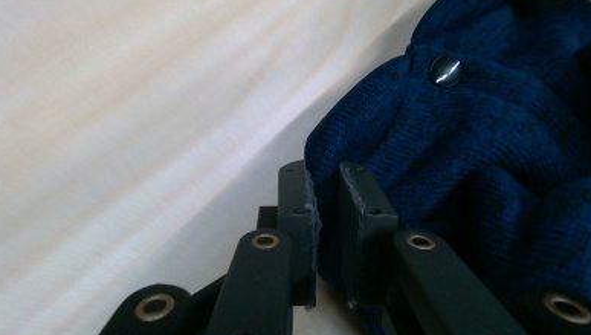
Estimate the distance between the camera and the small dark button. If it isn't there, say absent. ~115mm
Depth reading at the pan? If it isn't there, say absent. absent
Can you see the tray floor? No
